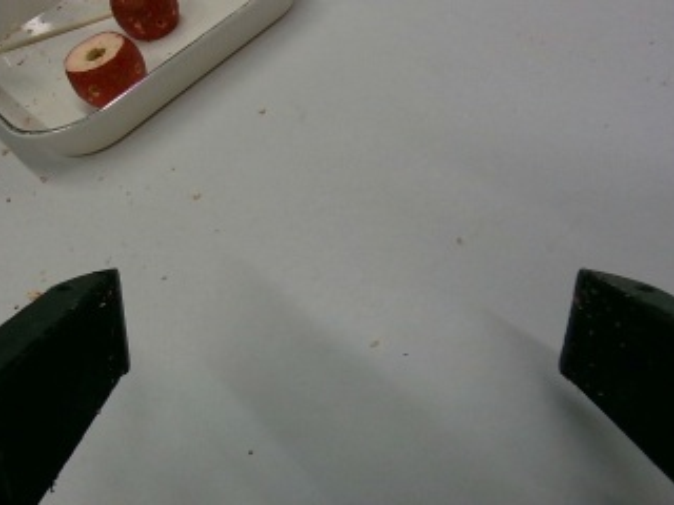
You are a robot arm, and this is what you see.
what is the distance from camera to the spot at (x=22, y=43) minus the distance to the spot at (x=611, y=255)
(A) 4.2 inches
(B) 7.4 inches
Answer: A
I need to know which is nearer the camera, the spot at (x=527, y=449) or the spot at (x=584, y=182).
(A) the spot at (x=584, y=182)
(B) the spot at (x=527, y=449)
Answer: B
Less than 7 inches between the lens and the spot at (x=298, y=310)?
(A) Yes
(B) No
Answer: A
Taking 2.1 inches as the threshold, is the spot at (x=483, y=304) beyond it from the camera?
(A) No
(B) Yes
Answer: B
The spot at (x=308, y=335) closer than 7 inches to the lens?
(A) Yes
(B) No
Answer: A
